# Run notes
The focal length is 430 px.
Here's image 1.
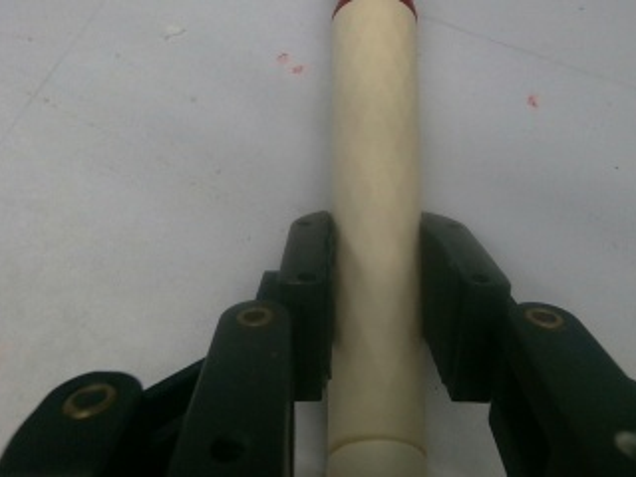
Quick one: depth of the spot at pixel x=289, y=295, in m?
0.073 metres.
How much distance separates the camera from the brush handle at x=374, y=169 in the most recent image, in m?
0.091 metres.
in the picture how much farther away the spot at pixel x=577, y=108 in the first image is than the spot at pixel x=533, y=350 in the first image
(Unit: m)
0.066 metres.
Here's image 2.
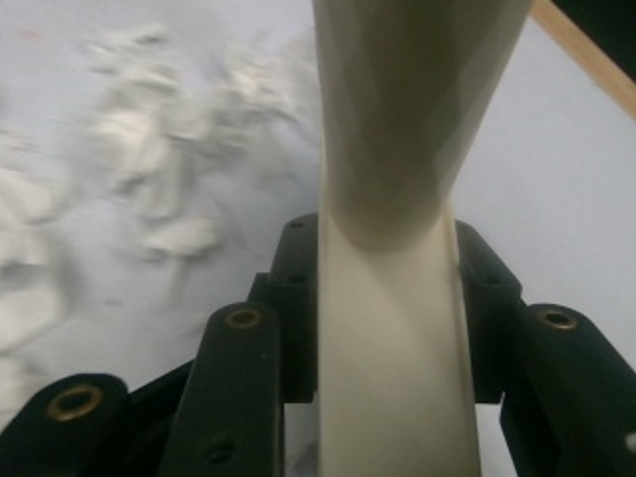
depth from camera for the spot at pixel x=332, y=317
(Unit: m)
0.081 metres.
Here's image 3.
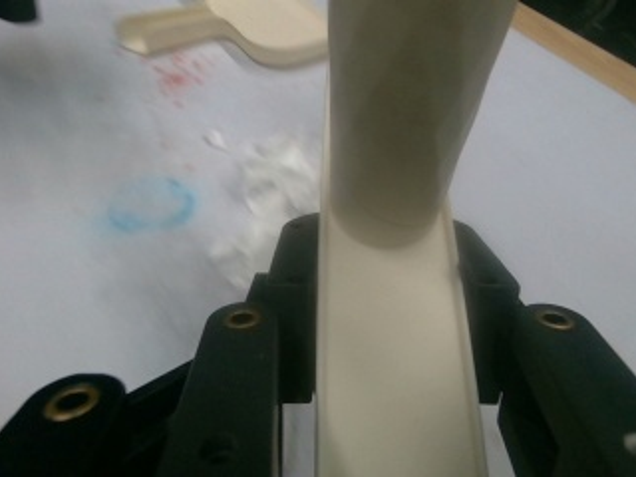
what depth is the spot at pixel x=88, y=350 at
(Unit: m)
0.212 metres.
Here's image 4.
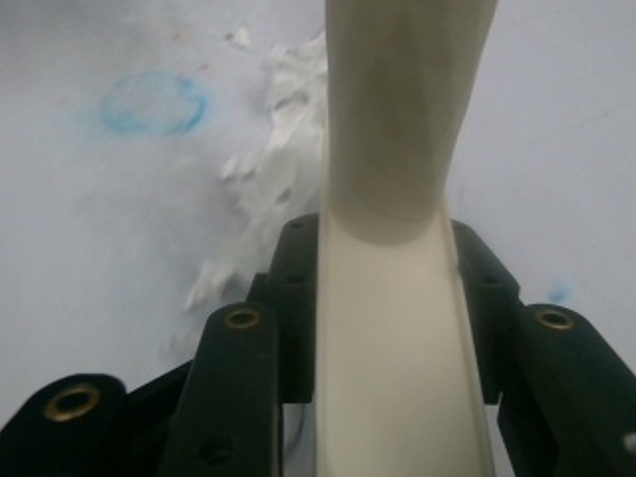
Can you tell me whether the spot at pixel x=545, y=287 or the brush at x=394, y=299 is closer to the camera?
The brush at x=394, y=299.
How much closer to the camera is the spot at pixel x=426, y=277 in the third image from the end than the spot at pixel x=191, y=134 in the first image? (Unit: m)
0.040 metres.
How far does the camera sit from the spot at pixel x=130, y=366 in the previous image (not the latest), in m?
0.208 metres.
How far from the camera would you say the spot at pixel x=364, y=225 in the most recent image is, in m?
0.092 metres.
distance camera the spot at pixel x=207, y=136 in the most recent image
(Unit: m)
0.209 metres.
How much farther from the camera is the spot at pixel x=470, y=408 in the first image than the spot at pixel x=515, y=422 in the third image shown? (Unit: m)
0.030 metres.
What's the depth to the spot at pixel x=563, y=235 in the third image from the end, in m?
0.210 metres.
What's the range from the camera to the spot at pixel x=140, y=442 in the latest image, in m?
0.064 metres.
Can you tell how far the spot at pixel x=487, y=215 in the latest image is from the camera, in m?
0.202 metres.
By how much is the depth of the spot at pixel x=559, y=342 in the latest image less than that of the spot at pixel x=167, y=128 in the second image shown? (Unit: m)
0.094 metres.
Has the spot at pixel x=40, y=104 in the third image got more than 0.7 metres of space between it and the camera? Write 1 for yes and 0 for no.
0
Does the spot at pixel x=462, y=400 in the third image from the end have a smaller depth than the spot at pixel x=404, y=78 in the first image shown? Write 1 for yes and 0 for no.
1
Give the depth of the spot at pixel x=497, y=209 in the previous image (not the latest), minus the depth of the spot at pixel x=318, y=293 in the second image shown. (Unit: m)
0.194 metres.
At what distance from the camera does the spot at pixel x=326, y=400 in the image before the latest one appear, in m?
0.071 metres.
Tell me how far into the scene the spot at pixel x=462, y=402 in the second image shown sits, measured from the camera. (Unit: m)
0.072 metres.
